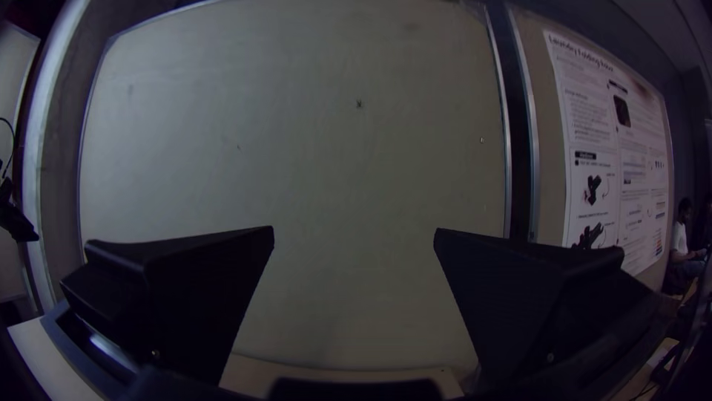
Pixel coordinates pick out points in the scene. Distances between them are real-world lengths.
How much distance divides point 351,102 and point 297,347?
62.0cm

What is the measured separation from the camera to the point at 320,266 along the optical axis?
1.774ft

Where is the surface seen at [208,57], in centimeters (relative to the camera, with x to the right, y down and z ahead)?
(-42.8, -32.6, 60.3)

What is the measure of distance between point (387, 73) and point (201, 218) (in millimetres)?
590

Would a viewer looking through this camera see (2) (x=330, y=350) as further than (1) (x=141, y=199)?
No

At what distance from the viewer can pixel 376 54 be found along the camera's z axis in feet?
1.951

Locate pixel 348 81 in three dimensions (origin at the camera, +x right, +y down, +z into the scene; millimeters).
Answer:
(-14, -211, 587)

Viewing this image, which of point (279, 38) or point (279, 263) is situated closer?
point (279, 263)

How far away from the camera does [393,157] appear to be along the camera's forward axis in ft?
1.856

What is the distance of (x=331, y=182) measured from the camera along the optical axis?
56.1 centimetres

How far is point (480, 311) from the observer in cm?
6.7

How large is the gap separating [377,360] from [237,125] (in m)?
0.687

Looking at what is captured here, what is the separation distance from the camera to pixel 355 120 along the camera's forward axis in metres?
0.576

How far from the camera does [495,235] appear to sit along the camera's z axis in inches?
21.32

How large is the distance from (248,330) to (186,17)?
1.000 meters

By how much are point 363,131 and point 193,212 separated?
47.8cm

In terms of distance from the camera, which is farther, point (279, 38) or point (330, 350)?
point (279, 38)

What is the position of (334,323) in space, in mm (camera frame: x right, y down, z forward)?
(-47, 365, 524)

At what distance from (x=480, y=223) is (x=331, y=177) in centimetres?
36.8

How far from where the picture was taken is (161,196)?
560mm

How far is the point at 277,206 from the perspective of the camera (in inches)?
21.91
